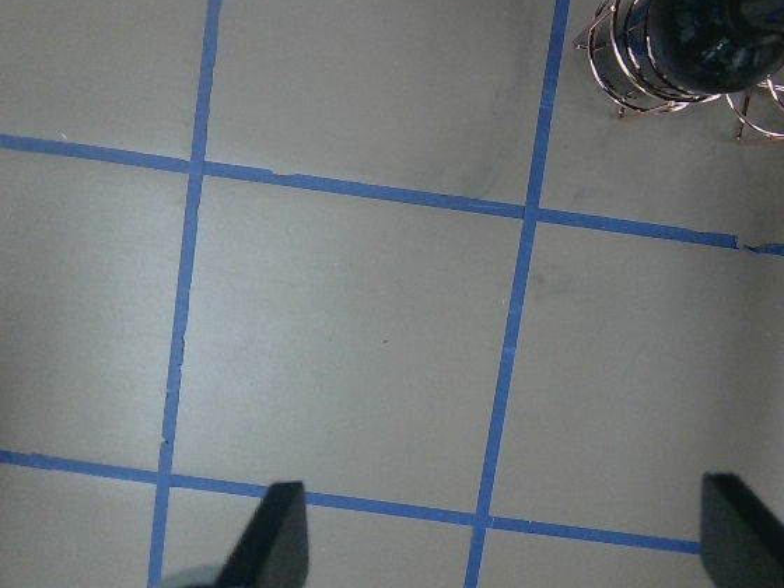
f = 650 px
Prompt: Measure how far the wine at (717,24) is from the gripper's fingertips.
1. 17.6 in 2. 4.7 in 3. 9.1 in
Response: 3

